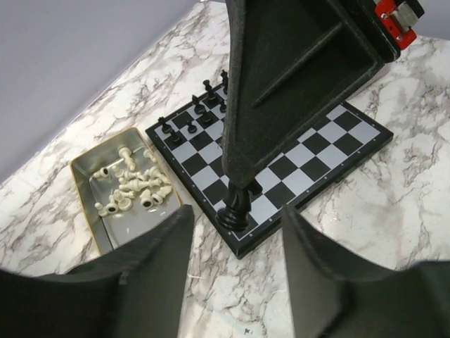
Question: how far forward must the claw go to be level with the board at 346,136
(A) 357mm
(B) 244mm
Answer: (B) 244mm

Question: What lateral offset separates the board at 346,136 from the gripper's fingertips?
(A) right 149mm
(B) left 149mm
Answer: (A) right 149mm

